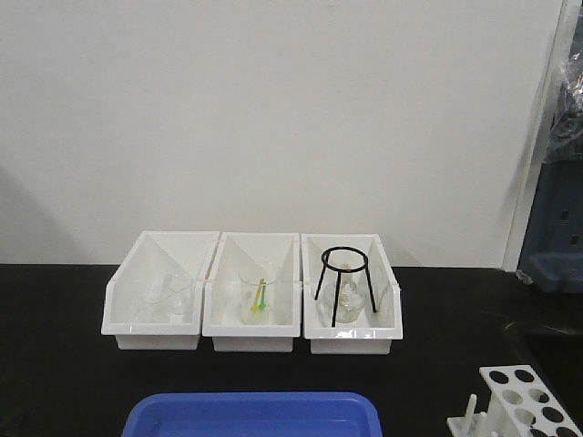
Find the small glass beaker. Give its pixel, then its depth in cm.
(173, 299), 85.9 cm
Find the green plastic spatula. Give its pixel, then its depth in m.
(262, 305), 0.822 m
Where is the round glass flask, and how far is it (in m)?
(344, 306), 0.820 m
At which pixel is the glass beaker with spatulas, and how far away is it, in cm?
(259, 298), 81.7 cm
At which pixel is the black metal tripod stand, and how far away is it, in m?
(363, 268), 0.900 m
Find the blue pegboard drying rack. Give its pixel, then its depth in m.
(551, 257), 0.927 m
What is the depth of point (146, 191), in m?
0.924
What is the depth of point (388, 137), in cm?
87.0
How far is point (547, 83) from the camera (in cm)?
81.1
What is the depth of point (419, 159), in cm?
88.7
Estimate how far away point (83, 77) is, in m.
0.837
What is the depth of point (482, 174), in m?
0.906
